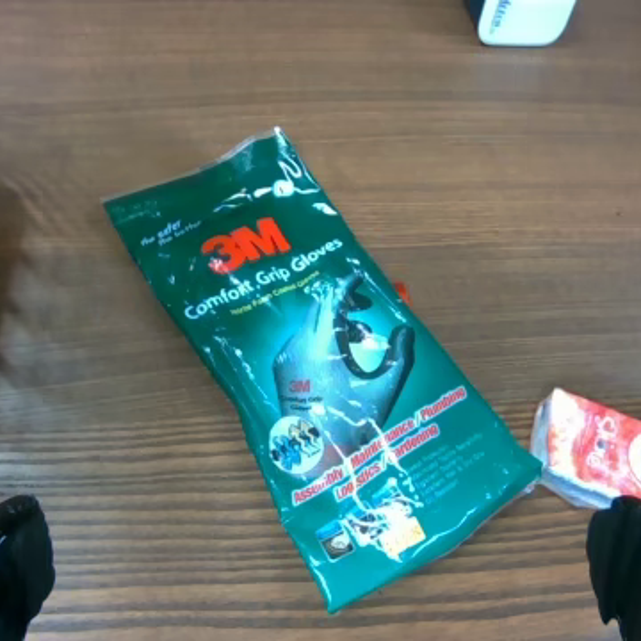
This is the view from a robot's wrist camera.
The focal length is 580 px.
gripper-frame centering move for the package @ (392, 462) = right 3.5 cm / down 13.4 cm
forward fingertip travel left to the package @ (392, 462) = 17.8 cm
